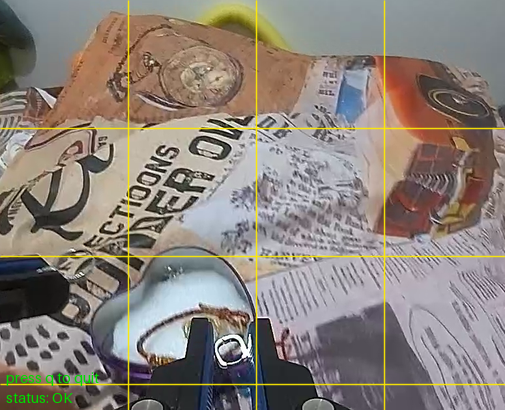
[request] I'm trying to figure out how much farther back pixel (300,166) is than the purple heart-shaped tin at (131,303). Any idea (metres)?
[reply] 0.125 m behind.
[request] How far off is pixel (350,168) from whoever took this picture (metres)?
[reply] Maybe 0.390 m.
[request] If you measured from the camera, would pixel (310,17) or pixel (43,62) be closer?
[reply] I'd say pixel (310,17).
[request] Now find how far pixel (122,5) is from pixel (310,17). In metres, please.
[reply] I get 0.698 m.
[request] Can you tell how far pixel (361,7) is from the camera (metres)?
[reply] It's 1.228 m away.
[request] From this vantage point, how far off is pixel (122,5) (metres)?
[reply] Its depth is about 1.343 m.
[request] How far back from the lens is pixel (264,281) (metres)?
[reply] 0.284 m from the camera.
